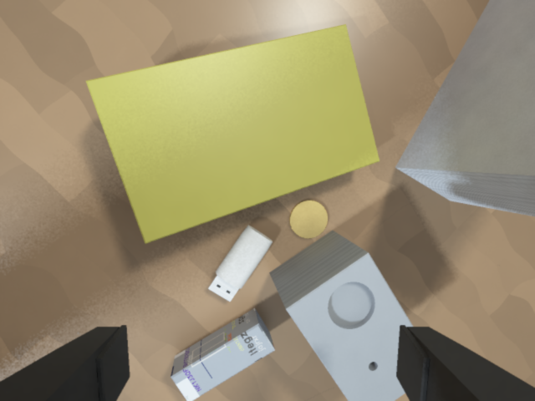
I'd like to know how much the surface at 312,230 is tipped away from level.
0°
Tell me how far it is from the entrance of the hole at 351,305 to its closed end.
0.3 centimeters
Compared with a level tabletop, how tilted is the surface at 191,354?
90°
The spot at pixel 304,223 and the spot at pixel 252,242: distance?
3.2 centimeters
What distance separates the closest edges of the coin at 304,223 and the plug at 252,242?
1.3 centimeters
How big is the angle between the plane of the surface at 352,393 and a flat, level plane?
0°
